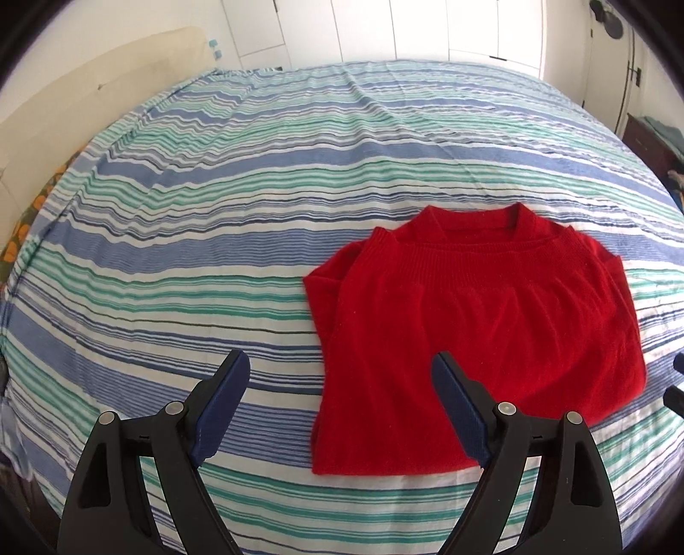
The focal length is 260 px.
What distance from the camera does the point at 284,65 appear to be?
1425 mm

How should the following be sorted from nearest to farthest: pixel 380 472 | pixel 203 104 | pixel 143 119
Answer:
pixel 380 472 < pixel 143 119 < pixel 203 104

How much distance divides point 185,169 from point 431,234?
0.502 meters

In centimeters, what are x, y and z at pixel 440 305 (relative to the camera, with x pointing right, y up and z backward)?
(9.5, -2.1, -23.2)

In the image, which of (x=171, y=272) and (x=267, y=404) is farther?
(x=171, y=272)

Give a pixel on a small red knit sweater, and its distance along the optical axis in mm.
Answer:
(478, 324), 212 mm

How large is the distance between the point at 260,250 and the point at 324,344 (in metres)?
0.148

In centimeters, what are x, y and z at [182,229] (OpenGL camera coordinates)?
(-23.9, 8.2, -35.2)

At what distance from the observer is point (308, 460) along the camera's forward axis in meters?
0.174

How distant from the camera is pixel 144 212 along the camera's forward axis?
1.259 ft

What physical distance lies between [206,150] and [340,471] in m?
0.634

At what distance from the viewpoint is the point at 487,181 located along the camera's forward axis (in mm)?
320

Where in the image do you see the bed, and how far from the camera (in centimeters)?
(256, 170), 41.1 centimeters

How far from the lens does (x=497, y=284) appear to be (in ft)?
0.765

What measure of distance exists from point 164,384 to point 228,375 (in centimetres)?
21.0

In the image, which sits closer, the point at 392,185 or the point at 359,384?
the point at 359,384

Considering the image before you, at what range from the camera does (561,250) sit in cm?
23.4

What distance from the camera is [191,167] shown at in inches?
18.09

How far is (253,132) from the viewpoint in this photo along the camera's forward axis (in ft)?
1.715

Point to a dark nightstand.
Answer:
[650, 144]

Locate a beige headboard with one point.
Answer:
[107,86]
